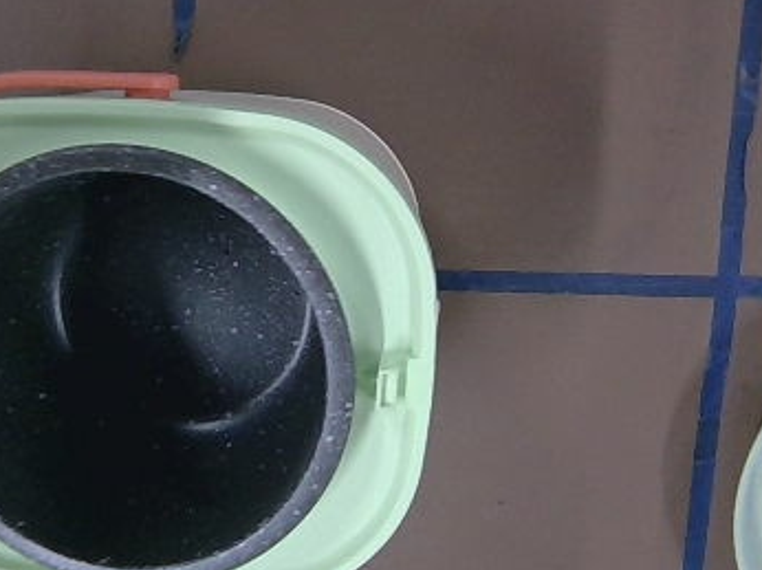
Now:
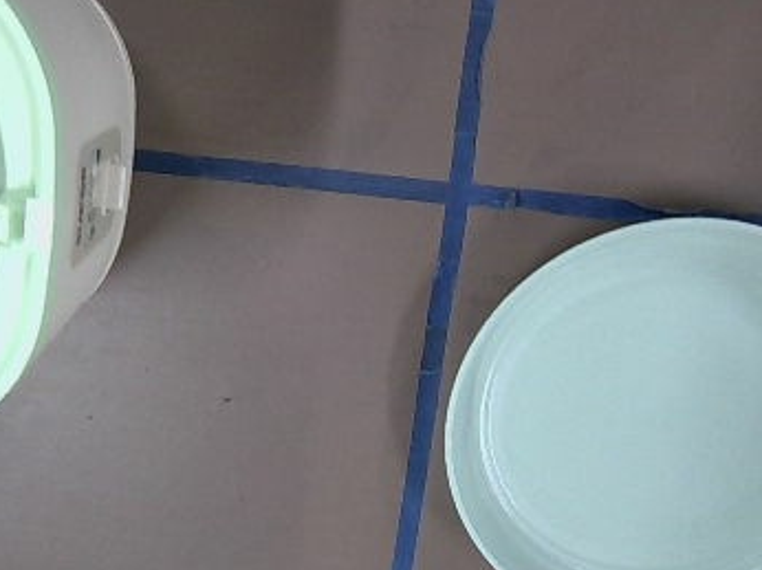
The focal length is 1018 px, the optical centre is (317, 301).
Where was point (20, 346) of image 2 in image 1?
[399, 496]
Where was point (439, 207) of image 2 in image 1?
[708, 302]
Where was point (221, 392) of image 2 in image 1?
[494, 496]
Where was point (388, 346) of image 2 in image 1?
[661, 440]
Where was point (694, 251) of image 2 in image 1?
out of view
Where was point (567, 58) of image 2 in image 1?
out of view
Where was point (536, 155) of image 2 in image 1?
out of view
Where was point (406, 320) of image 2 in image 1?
[678, 413]
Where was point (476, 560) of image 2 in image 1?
out of view
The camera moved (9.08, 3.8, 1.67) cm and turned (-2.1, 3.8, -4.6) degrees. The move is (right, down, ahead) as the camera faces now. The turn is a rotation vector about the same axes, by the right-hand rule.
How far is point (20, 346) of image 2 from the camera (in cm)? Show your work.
In image 1: (399, 496)
Lens distortion: small
Without the rotation = (399, 496) rotated by (2.1, -3.8, 4.6) degrees = (317, 460)
Shift in x = 317 - 20 = 297 px
Pixels from centre = 317 - 317 = 0 px
Depth = (focal length * move right - pixels from centre * move ahead) / shift = (1018 * 9.08 - 0 * 1.67) / 297 = (9243.44 - 0) / 297 = 9243.44 / 297 = 31.1 cm
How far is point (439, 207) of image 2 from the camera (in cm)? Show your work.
In image 1: (708, 302)
Lens distortion: small
Without the rotation = (708, 302) rotated by (2.1, -3.8, 4.6) degrees = (633, 293)
Shift in x = 633 - 439 = 194 px
Pixels from centre = 633 - 317 = 316 px
Depth = (focal length * move right - pixels from centre * move ahead) / shift = (1018 * 9.08 - 316 * 1.67) / 194 = (9243.44 - 527.72) / 194 = 8715.72 / 194 = 44.9 cm
